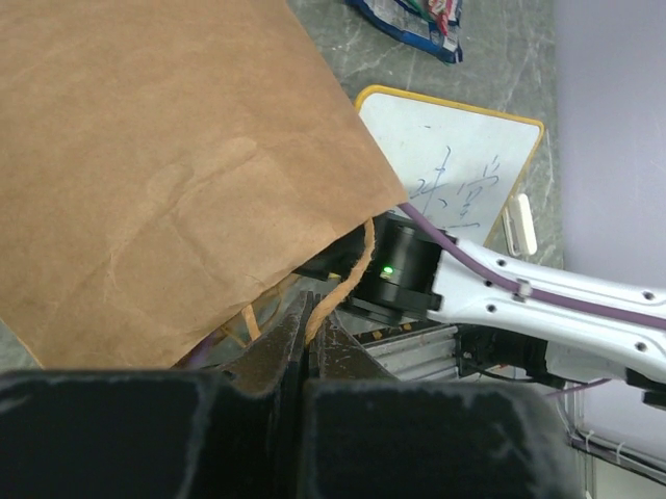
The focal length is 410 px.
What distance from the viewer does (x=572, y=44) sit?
806 millimetres

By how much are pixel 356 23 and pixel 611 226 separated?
61.6cm

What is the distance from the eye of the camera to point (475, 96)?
65.4cm

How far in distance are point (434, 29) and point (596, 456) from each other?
2.741 feet

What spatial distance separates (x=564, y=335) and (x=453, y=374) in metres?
0.382

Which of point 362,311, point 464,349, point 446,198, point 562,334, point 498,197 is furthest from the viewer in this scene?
point 464,349

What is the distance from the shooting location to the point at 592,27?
0.776 meters

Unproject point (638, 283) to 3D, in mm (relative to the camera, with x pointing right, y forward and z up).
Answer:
(567, 745, -58)

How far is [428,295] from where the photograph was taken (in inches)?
11.27

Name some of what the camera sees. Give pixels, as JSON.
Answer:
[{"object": "string handle", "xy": [354, 276]}]

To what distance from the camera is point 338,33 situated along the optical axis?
1.661 feet

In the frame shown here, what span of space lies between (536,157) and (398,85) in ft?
1.151

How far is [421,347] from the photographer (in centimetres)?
58.6

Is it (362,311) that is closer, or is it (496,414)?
(496,414)

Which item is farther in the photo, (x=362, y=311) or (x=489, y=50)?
(x=489, y=50)

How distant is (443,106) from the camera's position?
409mm

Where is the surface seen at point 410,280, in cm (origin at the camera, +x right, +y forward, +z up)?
(5.8, 30.1, -2.1)

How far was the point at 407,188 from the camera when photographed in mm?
453
